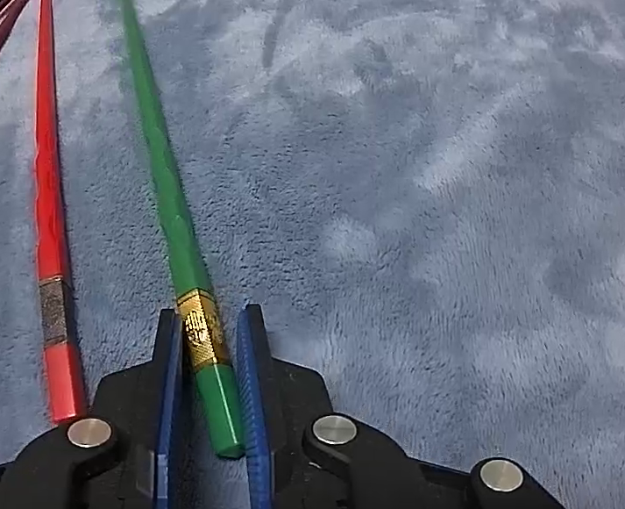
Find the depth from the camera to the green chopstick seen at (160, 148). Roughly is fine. 155mm
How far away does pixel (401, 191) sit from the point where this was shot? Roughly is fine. 147mm
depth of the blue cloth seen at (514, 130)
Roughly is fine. 158mm
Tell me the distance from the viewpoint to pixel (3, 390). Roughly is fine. 113mm
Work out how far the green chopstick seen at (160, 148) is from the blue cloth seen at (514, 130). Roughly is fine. 109mm
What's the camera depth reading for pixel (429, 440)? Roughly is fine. 110mm
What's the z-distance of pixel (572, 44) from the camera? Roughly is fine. 184mm
